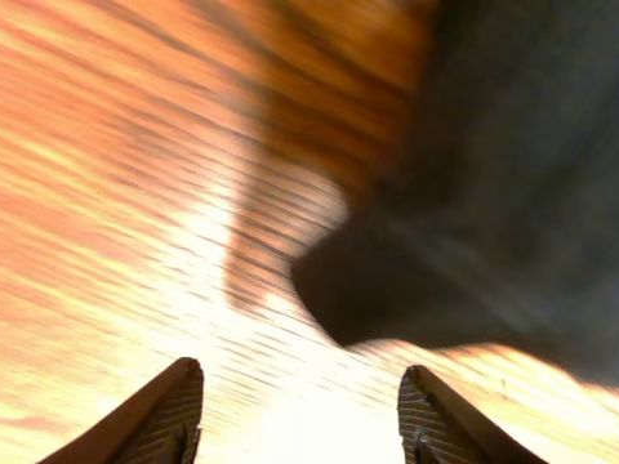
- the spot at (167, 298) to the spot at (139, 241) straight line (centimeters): 2
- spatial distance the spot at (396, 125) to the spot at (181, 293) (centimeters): 7
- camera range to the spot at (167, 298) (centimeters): 11
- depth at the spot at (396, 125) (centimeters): 8
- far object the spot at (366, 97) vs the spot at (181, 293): spot at (181, 293)
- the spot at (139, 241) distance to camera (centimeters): 10
